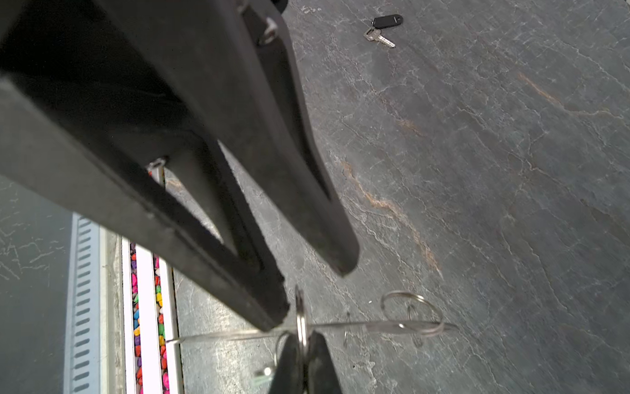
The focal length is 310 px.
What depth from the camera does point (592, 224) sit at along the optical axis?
34.8 cm

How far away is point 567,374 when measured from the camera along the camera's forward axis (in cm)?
30.6

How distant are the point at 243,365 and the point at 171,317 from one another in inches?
4.11

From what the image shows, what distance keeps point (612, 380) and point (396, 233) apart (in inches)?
8.69

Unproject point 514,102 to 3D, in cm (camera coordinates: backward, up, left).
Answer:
(-40.7, 11.7, -26.1)

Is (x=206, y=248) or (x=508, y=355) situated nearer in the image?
(x=206, y=248)

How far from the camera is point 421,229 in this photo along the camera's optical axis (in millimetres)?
364

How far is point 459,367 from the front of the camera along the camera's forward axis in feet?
1.035

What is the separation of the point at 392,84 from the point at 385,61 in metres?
0.043

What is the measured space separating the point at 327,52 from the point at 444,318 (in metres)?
0.377

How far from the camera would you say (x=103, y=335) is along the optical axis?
361mm

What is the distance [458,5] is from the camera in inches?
18.72

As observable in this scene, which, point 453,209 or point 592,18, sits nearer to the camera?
point 453,209

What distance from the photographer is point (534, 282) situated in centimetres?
33.4

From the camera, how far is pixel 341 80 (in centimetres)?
44.9

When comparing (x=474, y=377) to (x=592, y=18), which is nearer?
(x=474, y=377)

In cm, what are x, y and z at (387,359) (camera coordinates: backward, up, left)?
(-32.3, -15.3, -7.2)

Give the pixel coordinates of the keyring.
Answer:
(301, 315)
